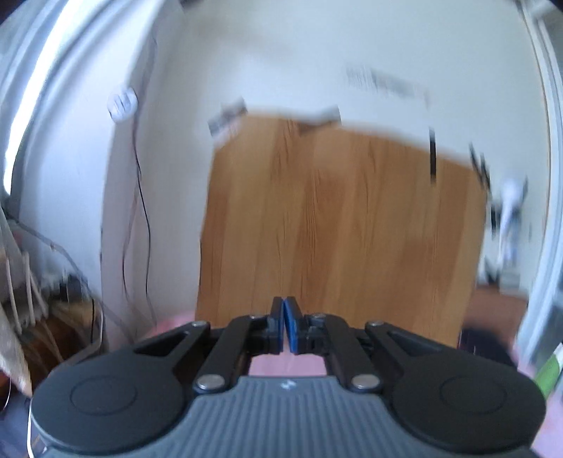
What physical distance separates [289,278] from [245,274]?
0.340ft

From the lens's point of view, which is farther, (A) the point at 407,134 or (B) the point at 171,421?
(A) the point at 407,134

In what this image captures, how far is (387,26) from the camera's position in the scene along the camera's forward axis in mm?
539

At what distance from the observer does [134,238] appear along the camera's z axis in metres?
0.587

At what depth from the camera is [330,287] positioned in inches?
24.03

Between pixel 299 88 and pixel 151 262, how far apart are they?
1.870ft

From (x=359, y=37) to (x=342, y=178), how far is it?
0.430m

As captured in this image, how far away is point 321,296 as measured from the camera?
2.018 ft

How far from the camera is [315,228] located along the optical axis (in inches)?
23.19

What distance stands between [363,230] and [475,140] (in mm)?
481

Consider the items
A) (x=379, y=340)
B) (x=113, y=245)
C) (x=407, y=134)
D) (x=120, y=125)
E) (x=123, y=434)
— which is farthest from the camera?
(x=407, y=134)

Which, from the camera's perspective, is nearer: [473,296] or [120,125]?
[120,125]

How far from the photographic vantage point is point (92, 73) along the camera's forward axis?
1.248ft

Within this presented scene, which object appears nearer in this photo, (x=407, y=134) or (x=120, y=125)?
(x=120, y=125)

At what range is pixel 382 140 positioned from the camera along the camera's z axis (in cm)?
55.1

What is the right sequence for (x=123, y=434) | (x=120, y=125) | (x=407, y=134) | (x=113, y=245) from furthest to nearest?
1. (x=407, y=134)
2. (x=113, y=245)
3. (x=120, y=125)
4. (x=123, y=434)

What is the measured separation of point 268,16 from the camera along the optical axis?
0.522m

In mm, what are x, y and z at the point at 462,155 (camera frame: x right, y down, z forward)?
(503, -247, 608)

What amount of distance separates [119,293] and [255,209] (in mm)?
407

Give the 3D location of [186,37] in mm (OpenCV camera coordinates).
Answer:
(-276, -555, 515)

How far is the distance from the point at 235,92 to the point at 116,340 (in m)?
0.687

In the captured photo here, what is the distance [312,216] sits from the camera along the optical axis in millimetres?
585

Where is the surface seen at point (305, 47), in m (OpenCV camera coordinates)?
(0.045, -0.500, 0.545)
